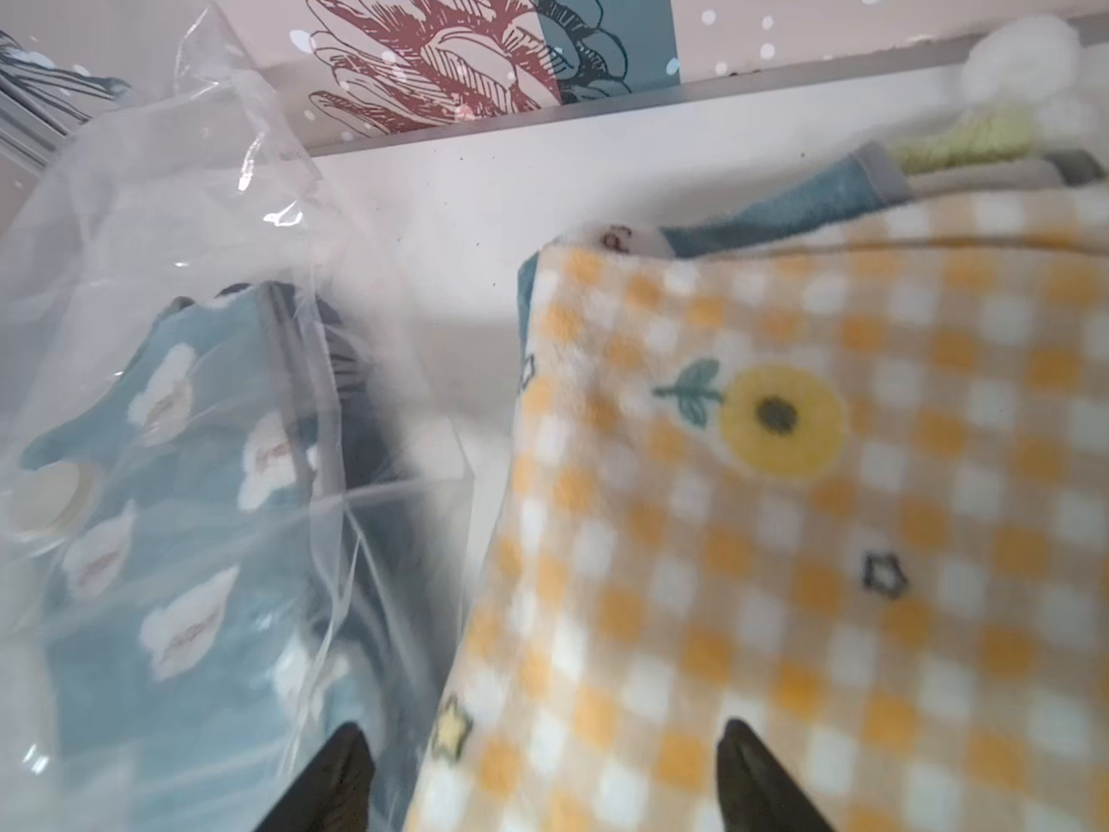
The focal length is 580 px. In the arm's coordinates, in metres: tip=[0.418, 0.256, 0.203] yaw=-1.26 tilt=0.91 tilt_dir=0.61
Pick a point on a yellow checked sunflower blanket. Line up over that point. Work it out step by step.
Yellow checked sunflower blanket: pixel (933, 485)
Spot straight below the gripper: (622, 724)
Offset right in the image ≈ 0.085 m
Offset up in the image ≈ 0.057 m
Image right, in the arm's axes = (cos(yaw), sin(yaw)) = (cos(-1.26), sin(-1.26)) = (0.306, -0.952)
Image up, in the arm's axes = (-sin(yaw), cos(yaw)) = (0.952, 0.306)
Move = offset right * image right + offset up * image up = 0.085 * (0.306, -0.952) + 0.057 * (0.952, 0.306) = (0.080, -0.063) m
Goal = tip + move = (0.418, 0.256) + (0.080, -0.063) = (0.498, 0.193) m
Distance to move = sqrt(0.080^2 + (-0.063)^2) = 0.102 m
Lined up to begin with (within 0.02 m)? 0.102 >= 0.02, so no
